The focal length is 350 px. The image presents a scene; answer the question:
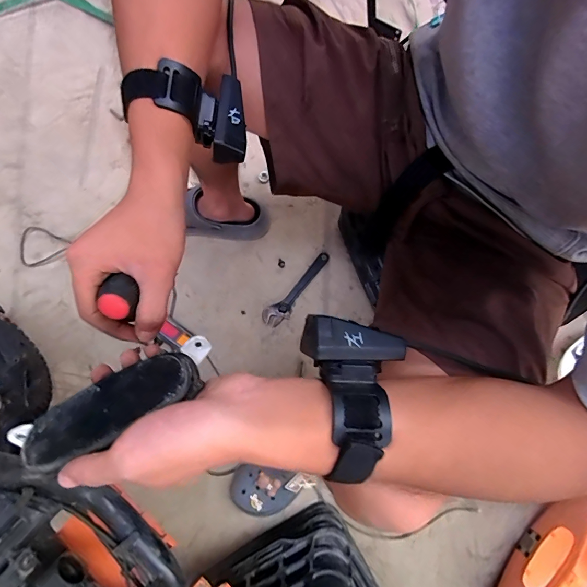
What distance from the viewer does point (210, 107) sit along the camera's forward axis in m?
0.296

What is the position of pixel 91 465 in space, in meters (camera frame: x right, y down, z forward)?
(-0.119, 0.101, 0.206)

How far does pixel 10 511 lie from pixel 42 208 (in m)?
0.609

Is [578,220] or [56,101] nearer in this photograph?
[578,220]

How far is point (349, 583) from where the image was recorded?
0.487 m

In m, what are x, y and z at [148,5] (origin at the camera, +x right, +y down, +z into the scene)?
(-0.107, -0.213, 0.259)

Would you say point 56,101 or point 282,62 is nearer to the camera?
point 282,62

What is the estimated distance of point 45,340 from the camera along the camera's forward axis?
71.6 centimetres

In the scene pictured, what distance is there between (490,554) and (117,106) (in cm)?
120.3

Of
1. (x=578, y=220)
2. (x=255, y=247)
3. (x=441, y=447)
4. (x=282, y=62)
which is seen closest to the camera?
(x=441, y=447)

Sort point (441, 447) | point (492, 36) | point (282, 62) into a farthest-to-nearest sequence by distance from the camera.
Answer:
1. point (282, 62)
2. point (492, 36)
3. point (441, 447)

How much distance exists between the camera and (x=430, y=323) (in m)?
0.329

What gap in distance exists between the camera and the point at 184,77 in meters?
0.269

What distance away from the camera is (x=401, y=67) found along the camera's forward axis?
0.402m

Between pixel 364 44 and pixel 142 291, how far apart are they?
343mm

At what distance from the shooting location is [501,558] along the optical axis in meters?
0.635

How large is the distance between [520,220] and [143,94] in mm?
354

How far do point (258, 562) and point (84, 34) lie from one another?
1183mm

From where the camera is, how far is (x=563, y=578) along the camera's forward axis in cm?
53.6

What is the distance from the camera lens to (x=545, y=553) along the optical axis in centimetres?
58.1

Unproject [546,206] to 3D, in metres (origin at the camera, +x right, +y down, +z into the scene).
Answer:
(0.204, -0.071, 0.283)

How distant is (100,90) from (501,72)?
0.882 metres

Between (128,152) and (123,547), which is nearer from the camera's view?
(123,547)
